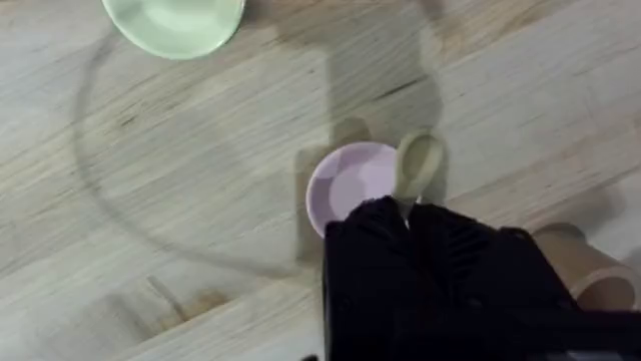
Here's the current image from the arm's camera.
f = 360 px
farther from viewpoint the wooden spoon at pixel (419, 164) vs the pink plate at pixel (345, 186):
pink plate
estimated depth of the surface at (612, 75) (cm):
25.2
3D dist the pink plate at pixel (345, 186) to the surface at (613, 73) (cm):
20.1
